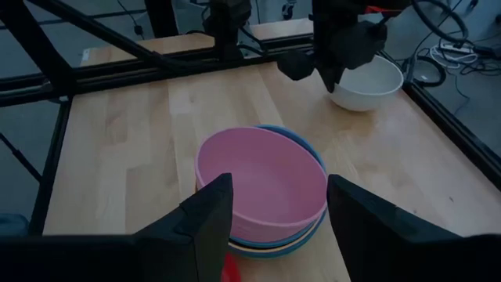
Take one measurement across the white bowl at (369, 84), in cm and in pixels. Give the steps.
Real size ~ 14.3 cm
Opposite edges: (334, 102), (398, 69)
Apparent size = sqrt((398 - 334)**2 + (102 - 69)**2) = 72 px
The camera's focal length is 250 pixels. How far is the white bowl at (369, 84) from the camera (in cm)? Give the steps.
Depth = focal length * real size / apparent size = 250 * 14.3 / 72 = 49.7 cm
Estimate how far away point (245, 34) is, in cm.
63.5
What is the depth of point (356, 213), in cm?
7.6
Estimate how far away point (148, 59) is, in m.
0.560
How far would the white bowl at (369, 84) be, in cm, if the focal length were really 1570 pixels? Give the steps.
Depth = focal length * real size / apparent size = 1570 * 14.3 / 72 = 311.8 cm
